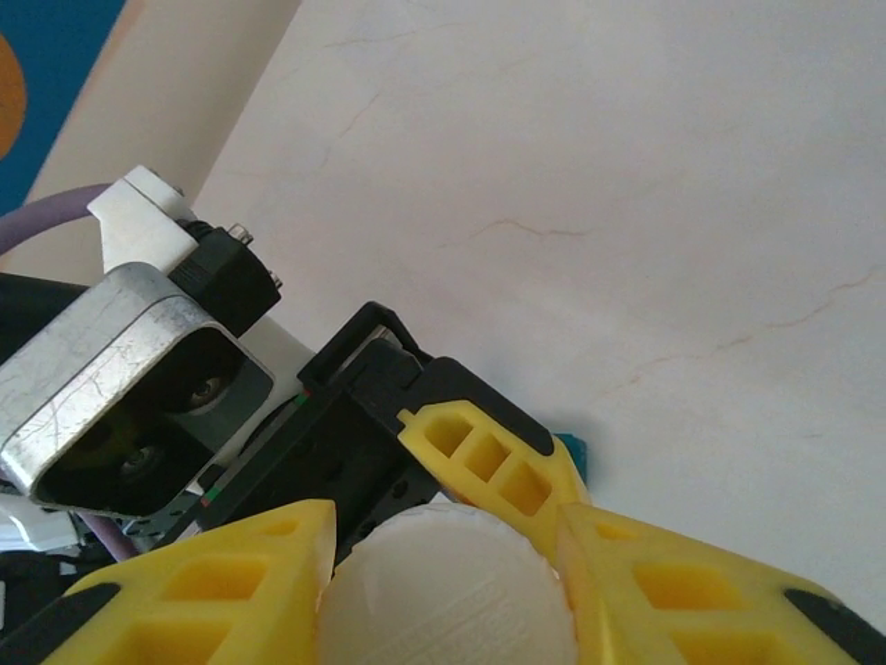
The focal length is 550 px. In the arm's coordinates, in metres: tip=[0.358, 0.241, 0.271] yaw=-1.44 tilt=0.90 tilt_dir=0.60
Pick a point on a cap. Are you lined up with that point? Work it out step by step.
Cap: pixel (450, 596)
Spot straight below the gripper: (448, 527)
Gap right in the picture ≈ 0.007 m
Gap up in the picture ≈ -0.009 m
Picture right, in the arm's axes = (cos(yaw), sin(yaw)) = (cos(-1.44), sin(-1.44)) = (0.130, -0.991)
Picture up, in the arm's axes = (-sin(yaw), cos(yaw)) = (0.991, 0.130)
Move = gap right · picture right + gap up · picture up = 0.007 · (0.130, -0.991) + (-0.009) · (0.991, 0.130) = (-0.008, -0.008) m
Target = tip + move = (0.358, 0.241) + (-0.008, -0.008) = (0.350, 0.233) m
Length of the move = √((-0.008)² + (-0.008)²) = 0.011 m
Lined up (within 0.02 m)? 0.011 < 0.02, so yes
